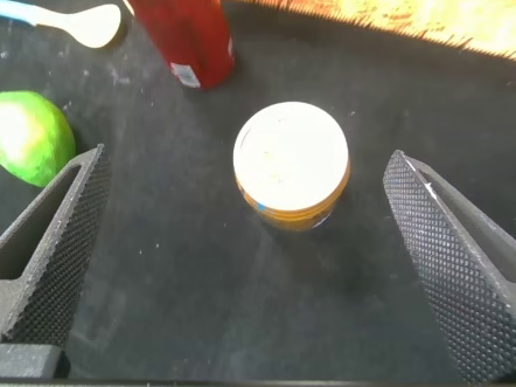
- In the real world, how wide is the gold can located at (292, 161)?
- around 6.3 centimetres
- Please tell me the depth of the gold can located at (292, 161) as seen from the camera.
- around 19.9 centimetres
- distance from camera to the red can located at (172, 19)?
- around 23.0 centimetres
